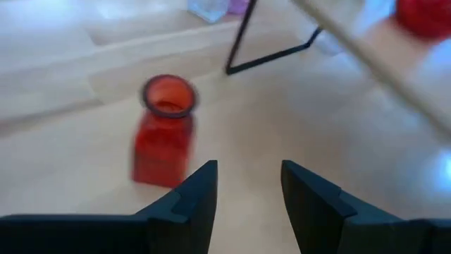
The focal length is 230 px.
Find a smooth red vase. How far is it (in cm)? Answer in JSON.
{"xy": [163, 138], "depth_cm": 18.0}
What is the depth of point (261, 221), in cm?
23.4
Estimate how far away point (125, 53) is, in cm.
29.7
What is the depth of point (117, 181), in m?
0.213
